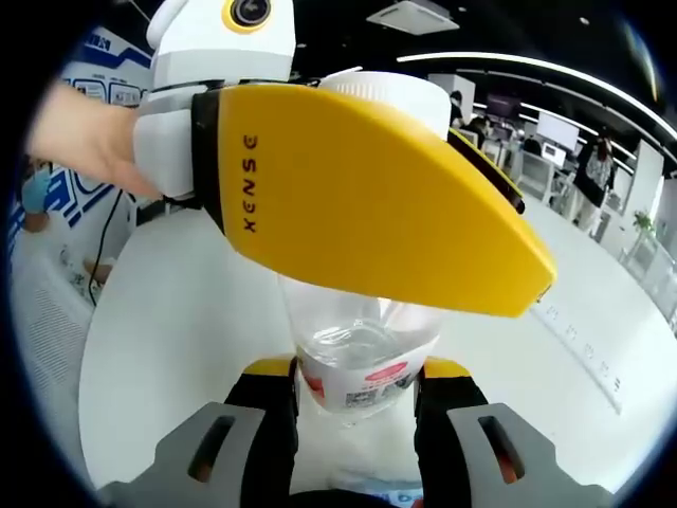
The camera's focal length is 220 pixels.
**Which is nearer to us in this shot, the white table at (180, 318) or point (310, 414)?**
point (310, 414)

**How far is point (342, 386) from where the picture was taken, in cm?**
about 7.0 cm

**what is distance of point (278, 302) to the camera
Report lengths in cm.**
about 21.4 cm

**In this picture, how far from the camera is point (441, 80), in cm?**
about 322.0 cm

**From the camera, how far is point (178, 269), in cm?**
about 24.0 cm

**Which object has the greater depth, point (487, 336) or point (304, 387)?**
point (487, 336)

